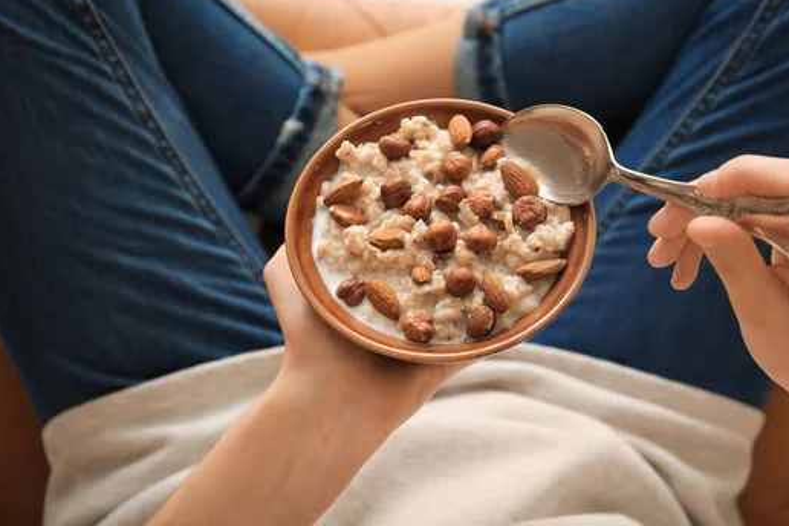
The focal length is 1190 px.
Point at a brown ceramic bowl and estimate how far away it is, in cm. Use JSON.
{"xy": [372, 335], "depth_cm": 55.3}
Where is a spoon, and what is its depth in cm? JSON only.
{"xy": [597, 167], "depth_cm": 58.5}
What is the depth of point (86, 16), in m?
0.685
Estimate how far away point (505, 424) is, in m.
0.670
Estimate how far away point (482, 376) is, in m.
0.700
